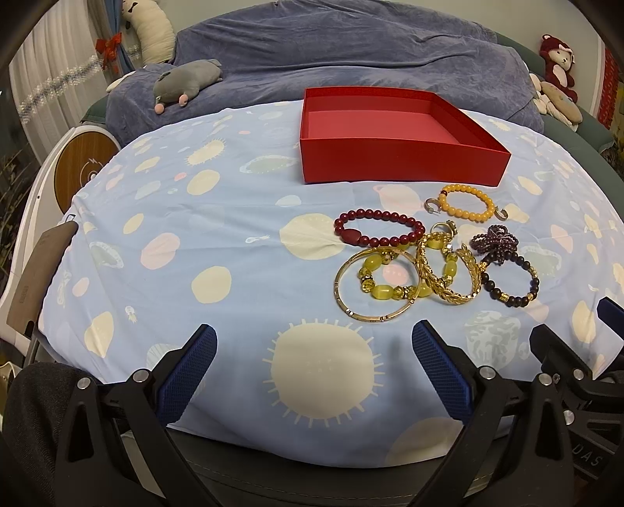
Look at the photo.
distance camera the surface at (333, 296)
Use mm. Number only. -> 158
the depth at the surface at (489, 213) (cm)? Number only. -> 19.0
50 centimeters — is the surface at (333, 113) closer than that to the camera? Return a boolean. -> True
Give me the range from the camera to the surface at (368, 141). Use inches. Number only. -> 7.8
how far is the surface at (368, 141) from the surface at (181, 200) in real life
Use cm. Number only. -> 21.3
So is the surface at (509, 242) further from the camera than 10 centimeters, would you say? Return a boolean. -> True
